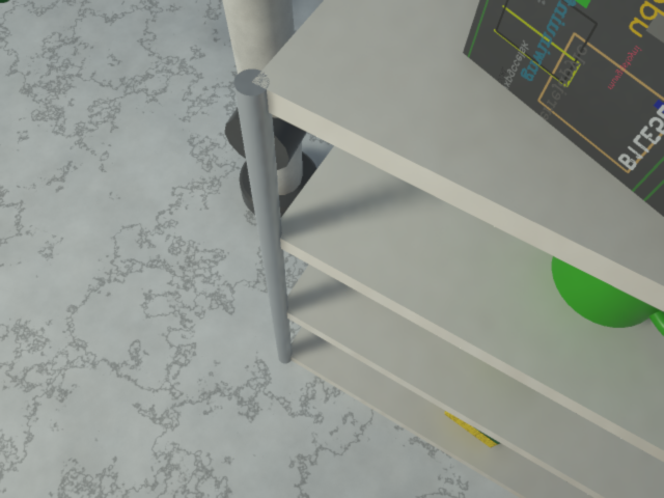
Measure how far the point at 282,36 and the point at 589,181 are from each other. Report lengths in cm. approximately 35.2 cm
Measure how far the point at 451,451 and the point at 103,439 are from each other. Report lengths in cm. approximately 38.3 cm
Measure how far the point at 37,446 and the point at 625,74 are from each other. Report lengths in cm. approximately 65.7 cm
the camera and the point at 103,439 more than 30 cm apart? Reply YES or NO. YES
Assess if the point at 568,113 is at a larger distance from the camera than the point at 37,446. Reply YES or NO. NO
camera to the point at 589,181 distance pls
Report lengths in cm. approximately 24.7 cm
